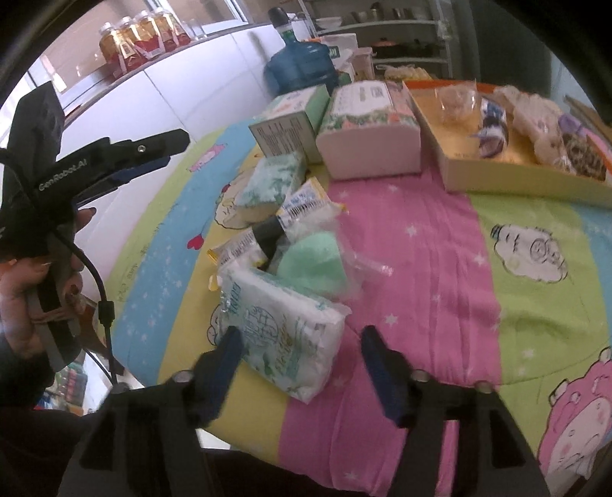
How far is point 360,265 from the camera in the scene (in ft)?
0.517

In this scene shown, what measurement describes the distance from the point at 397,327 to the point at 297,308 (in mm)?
63

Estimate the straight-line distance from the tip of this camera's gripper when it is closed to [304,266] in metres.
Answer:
0.037

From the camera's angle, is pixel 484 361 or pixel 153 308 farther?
pixel 153 308

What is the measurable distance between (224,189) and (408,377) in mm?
285

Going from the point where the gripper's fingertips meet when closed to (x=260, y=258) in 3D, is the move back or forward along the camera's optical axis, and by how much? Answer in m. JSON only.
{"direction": "forward", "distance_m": 0.028}

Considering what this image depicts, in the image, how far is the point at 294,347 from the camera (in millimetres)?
111

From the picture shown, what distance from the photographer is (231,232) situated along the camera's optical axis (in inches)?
8.90

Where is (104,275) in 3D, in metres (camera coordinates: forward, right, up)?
(0.318, -0.368, -0.014)

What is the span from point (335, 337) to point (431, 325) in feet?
0.205

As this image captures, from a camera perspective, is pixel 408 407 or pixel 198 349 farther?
pixel 198 349

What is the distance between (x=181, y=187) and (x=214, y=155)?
8.4 cm

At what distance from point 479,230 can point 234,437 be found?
226mm

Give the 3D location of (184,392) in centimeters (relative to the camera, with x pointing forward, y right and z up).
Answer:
(6.3, -4.0, -4.2)

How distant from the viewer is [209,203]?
0.275 m

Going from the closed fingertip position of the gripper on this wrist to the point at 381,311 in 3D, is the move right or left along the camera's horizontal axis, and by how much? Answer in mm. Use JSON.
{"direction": "right", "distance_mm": 47}

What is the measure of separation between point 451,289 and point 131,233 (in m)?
0.480

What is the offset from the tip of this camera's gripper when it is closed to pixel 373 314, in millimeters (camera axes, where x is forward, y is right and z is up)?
(8, 42, 7)

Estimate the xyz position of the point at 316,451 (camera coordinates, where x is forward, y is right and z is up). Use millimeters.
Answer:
(105, 7, -107)

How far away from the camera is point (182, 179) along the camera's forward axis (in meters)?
0.372

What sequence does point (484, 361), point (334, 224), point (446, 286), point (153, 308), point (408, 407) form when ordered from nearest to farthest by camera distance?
point (408, 407) < point (484, 361) < point (446, 286) < point (334, 224) < point (153, 308)

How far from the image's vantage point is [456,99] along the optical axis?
174 mm

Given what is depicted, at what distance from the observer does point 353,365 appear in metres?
0.126

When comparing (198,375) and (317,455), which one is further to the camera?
(317,455)

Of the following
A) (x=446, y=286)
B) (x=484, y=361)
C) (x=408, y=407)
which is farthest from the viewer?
(x=446, y=286)

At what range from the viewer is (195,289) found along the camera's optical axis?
0.673ft

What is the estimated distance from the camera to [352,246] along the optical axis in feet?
0.548
